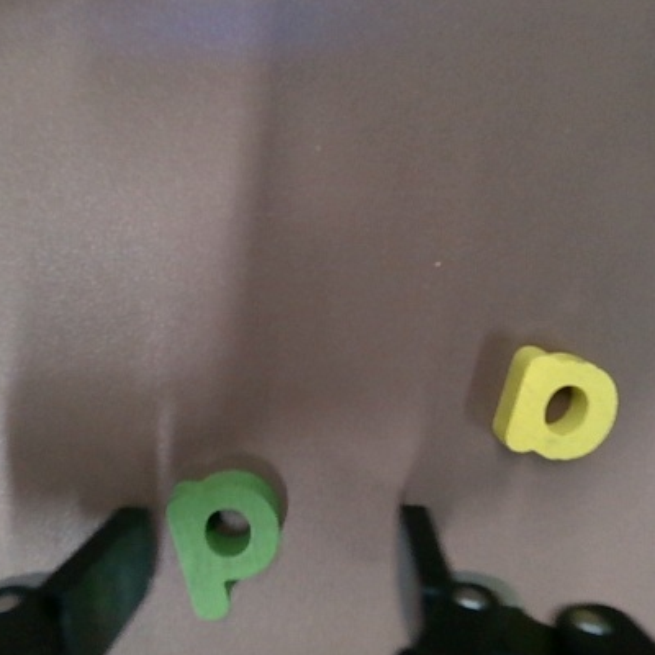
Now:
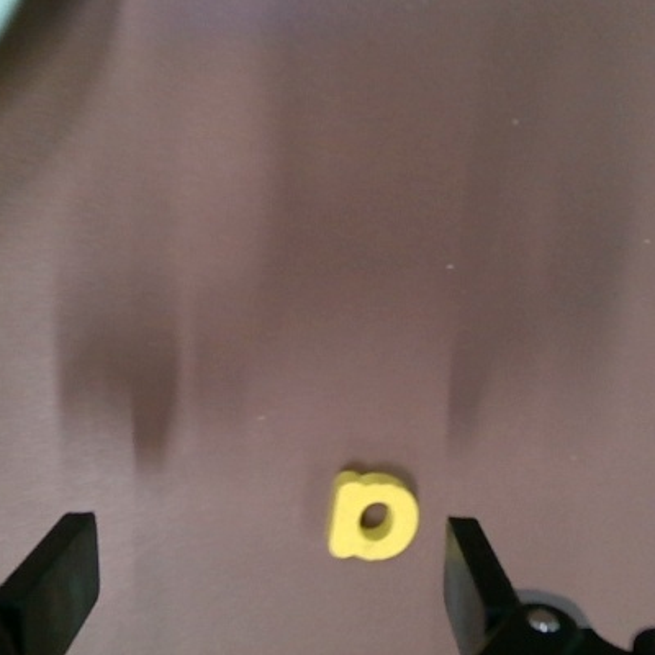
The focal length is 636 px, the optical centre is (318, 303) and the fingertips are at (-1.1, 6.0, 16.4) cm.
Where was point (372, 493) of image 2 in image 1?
[565, 372]
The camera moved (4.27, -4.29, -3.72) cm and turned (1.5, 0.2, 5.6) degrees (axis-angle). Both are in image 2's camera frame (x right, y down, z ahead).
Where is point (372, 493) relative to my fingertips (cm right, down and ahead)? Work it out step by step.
In image 1: (565, 372)
Lens distortion: small
Corrected for the turn = (565, 372) rotated by (-1.5, -0.2, -5.6) degrees = (569, 364)
Parallax in x = 569 - 372 = 197 px
Pixels from centre = 569 - 318 = 251 px
Depth = (focal length * move right - pixels from centre * move ahead) / parallax = (636 * 4.27 - 251 * (-3.72)) / 197 = (2715.72 - (-933.72)) / 197 = 3649.44 / 197 = 18.5 cm
Right of the camera = (x - centre x) * depth / focal length = (372 - 318) * 18.5 / 636 = 1.6 cm
Down from the camera = (y - centre y) * depth / focal length = (493 - 303) * 18.5 / 636 = 5.5 cm
From the fingertips = (right, down, depth) - fingertips = (1.6, 5.5, 18.5) - (-1.1, 6.0, 16.4) = (2.7, -0.5, 2.1) cm
Between the fingers? no
